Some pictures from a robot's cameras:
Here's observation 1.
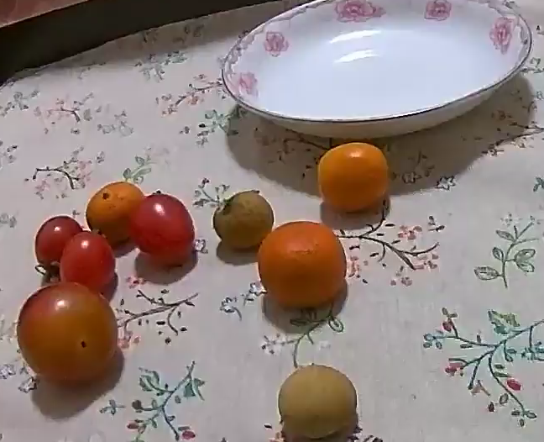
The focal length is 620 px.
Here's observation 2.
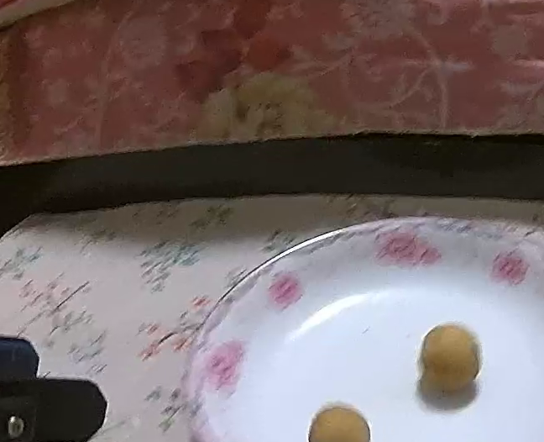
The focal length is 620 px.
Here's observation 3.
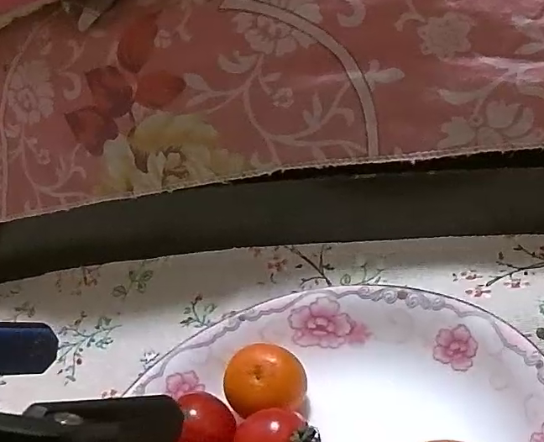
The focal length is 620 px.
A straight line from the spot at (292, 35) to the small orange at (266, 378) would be 15.8 centimetres long.
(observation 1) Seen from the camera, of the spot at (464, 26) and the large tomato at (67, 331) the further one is the spot at (464, 26).
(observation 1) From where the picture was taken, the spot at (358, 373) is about 22.1 centimetres away.
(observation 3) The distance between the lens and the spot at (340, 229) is 31.9 centimetres.
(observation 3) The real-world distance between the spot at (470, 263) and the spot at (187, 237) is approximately 15.9 centimetres.
